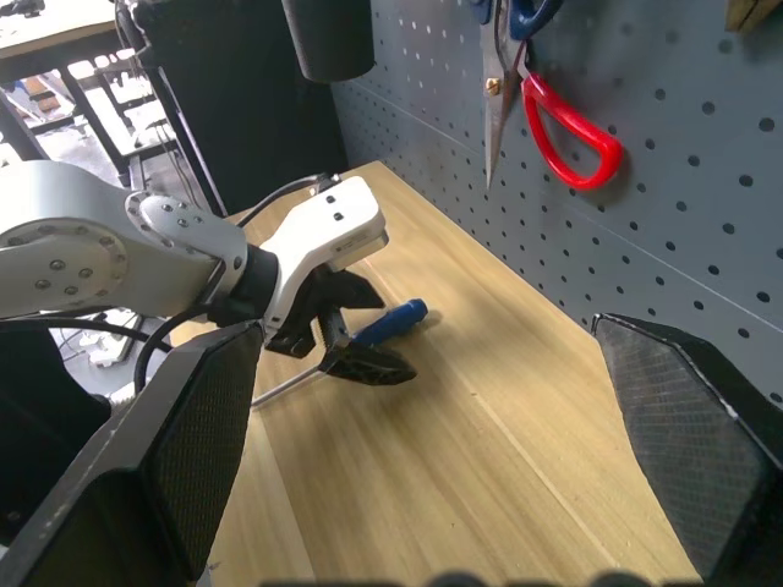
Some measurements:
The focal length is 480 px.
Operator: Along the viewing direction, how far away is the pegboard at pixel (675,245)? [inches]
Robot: 10.2 inches
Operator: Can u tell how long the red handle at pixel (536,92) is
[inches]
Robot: 2.7 inches
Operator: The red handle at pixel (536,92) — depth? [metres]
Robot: 0.279 metres
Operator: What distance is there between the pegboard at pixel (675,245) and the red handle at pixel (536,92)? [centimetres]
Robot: 11.6 centimetres
